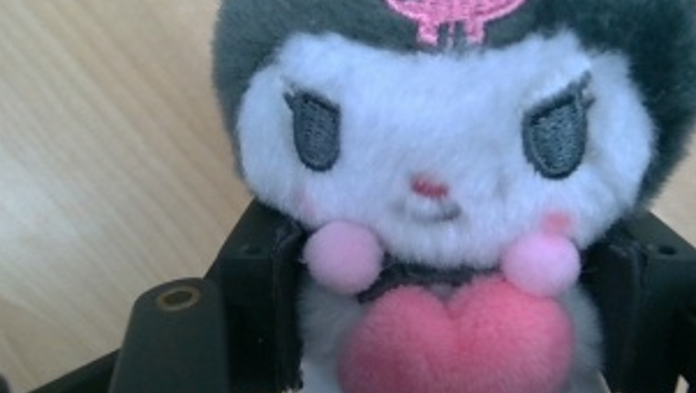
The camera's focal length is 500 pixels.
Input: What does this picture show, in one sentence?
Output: It shows a close-up of a plush toy with a dark hood and a pink heart, positioned between the black jaws of a gripper.
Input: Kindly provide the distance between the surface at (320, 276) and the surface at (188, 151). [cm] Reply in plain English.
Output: The Euclidean distance from the surface at (320, 276) to the surface at (188, 151) measures 21.2 cm.
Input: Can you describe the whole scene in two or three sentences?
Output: A plush character with a white face, a dark hood and a pink heart on its front sits between black gripper parts. It has dark embroidered eyes, a small reddish nose and two pink pom-poms below its face. Behind it is a pale surface with a wood-grain look.
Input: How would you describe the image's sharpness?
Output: Somewhat soft and grainy
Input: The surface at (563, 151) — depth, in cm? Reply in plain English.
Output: The depth at the surface at (563, 151) is 6.7 cm.
